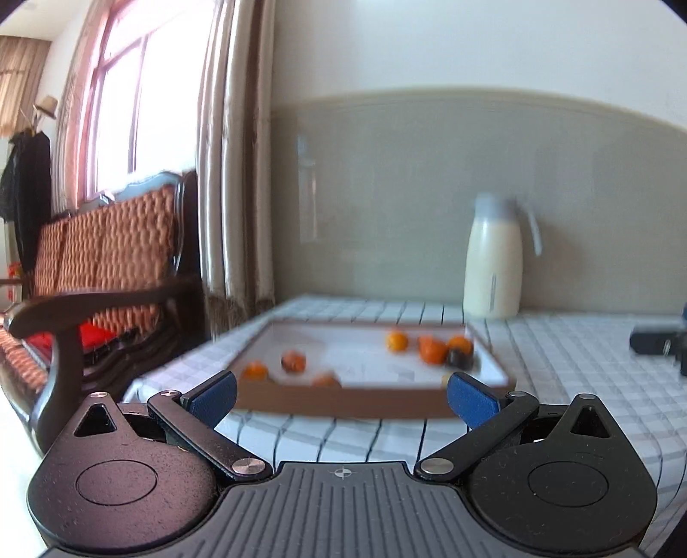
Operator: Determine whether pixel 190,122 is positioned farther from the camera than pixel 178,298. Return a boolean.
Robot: true
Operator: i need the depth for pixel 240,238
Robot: 80.7 centimetres
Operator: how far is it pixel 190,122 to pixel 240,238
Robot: 72.1 centimetres
